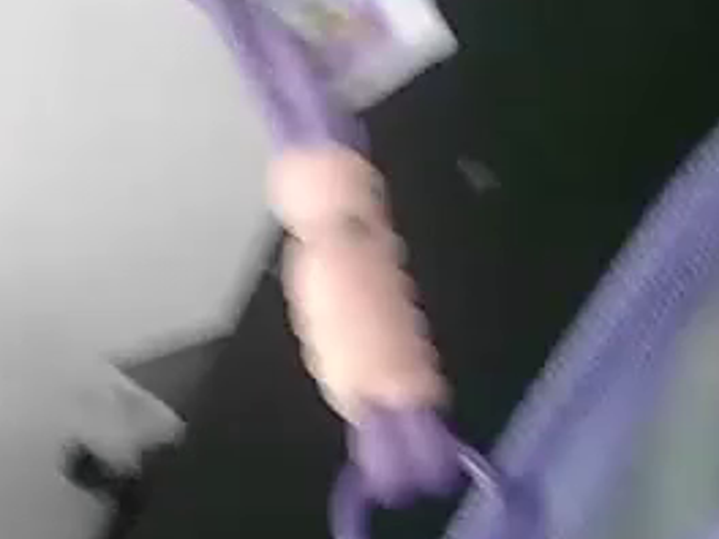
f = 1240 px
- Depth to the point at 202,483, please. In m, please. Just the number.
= 0.641
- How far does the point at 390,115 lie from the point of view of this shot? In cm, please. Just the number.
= 70.2
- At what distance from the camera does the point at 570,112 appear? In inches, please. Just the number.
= 23.0
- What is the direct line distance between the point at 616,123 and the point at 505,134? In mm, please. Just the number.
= 67
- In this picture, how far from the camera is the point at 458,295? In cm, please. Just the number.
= 56.9
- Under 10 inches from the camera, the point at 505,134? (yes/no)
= no
